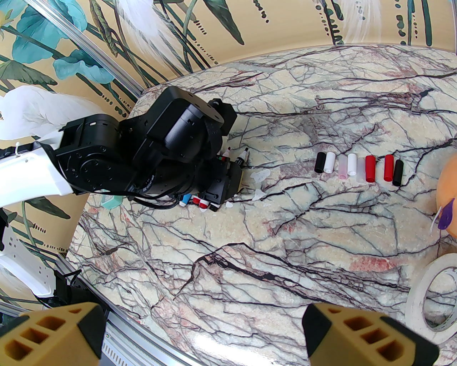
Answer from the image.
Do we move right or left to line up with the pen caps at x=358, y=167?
Right.
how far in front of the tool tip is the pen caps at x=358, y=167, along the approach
About 0.230 m.
